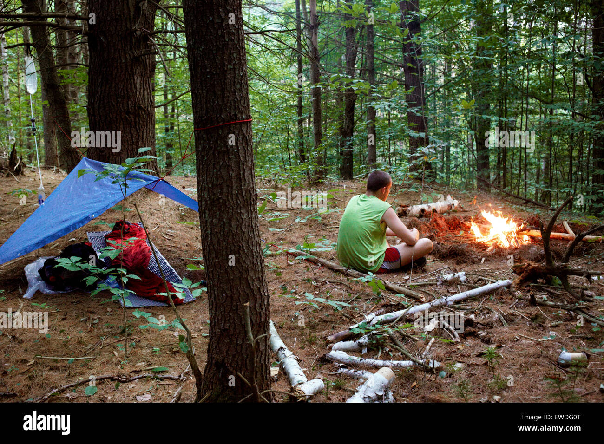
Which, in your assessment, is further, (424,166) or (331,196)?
(424,166)

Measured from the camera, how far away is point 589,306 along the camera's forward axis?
122 inches

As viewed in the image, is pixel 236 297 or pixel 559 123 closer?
pixel 236 297

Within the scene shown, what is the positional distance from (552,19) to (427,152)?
3.73 metres

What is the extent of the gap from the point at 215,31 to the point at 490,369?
2.56 metres

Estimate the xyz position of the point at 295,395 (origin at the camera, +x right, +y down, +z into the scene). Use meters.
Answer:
(-0.03, 0.95, 2.06)

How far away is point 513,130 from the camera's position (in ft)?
33.8

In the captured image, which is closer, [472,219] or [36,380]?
[36,380]

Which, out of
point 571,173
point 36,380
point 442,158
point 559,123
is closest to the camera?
point 36,380

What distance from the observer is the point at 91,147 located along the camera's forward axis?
15.9 feet

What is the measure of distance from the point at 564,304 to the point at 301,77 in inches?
314

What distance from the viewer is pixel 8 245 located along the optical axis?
3666mm

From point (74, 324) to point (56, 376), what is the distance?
84 centimetres

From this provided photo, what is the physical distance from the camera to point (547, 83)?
30.4 feet

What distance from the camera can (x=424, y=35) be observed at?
8.74m

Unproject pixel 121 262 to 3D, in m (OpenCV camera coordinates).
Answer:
(-1.72, 0.39, 3.60)

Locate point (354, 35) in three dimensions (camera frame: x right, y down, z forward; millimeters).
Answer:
(1503, -5305, 10789)

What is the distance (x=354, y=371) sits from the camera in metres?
2.49

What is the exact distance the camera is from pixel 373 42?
10.1m

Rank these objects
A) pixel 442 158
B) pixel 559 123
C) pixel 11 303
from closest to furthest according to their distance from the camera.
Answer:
1. pixel 11 303
2. pixel 559 123
3. pixel 442 158

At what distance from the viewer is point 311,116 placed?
13.8 metres

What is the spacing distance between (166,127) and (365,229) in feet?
39.9

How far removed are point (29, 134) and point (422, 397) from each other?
16788mm
